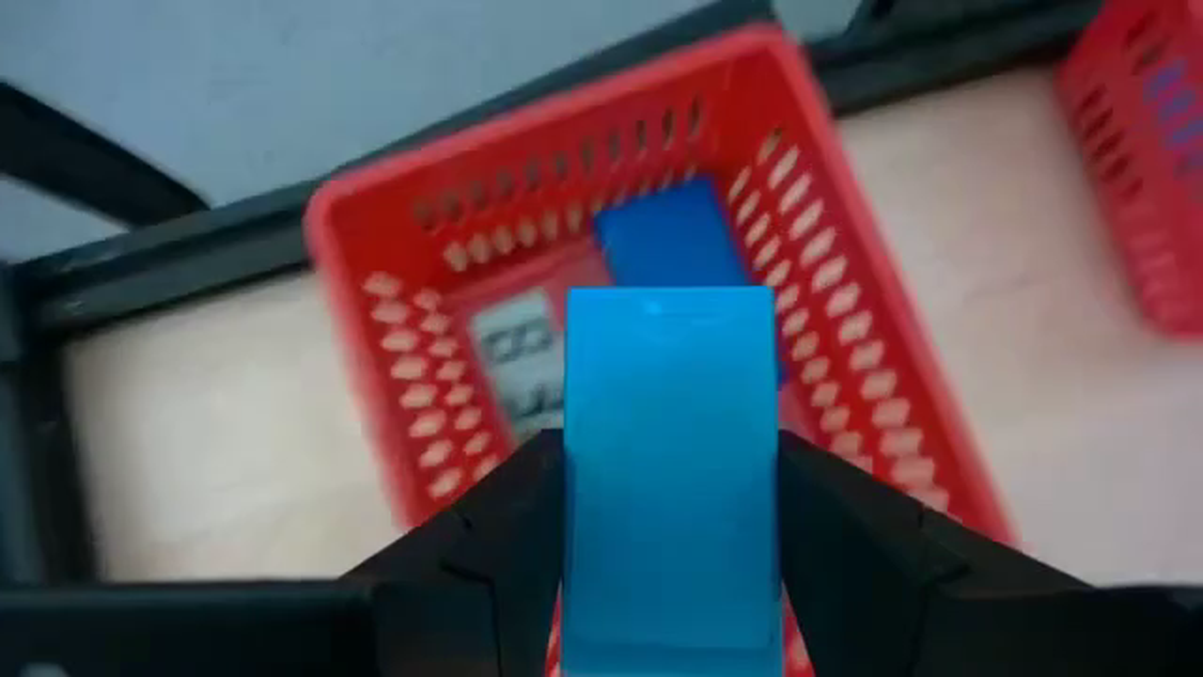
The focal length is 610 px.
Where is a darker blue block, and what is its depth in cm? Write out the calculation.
Position in the image: (677, 234)
Opposite edges: (609, 269), (728, 228)
Apparent size = sqrt((728 - 609)**2 + (269 - 228)**2) = 126 px
Actual size ~ 3.5 cm
Distance from the camera = focal length * actual size / apparent size = 610 * 3.5 / 126 = 16.9 cm
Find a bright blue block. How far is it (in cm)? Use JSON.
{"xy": [671, 452], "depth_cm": 9.4}
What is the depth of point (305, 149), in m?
1.060
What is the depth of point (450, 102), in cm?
106.7
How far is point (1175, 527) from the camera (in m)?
0.170
